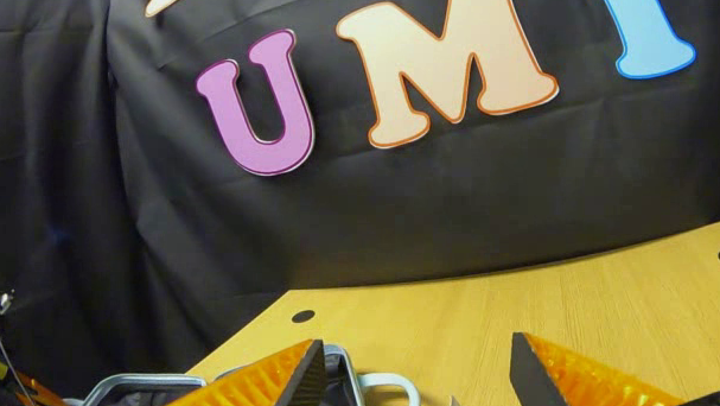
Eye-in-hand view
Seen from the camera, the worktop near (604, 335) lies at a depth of 42.6cm.
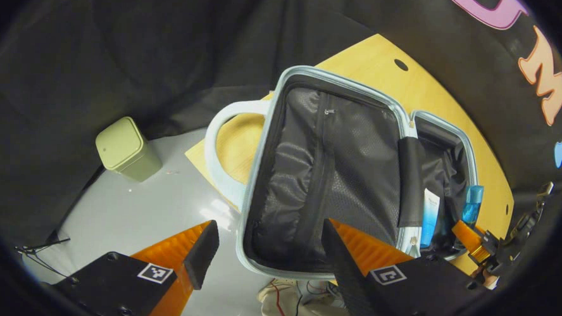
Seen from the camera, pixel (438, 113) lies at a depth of 43.3cm.
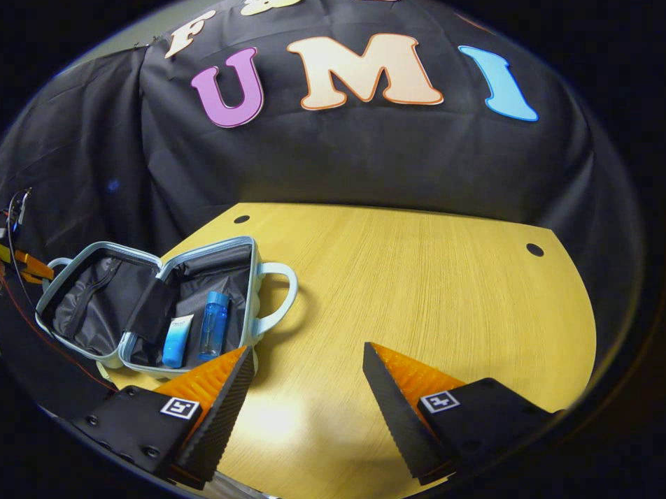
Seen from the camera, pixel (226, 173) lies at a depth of 68.5cm.
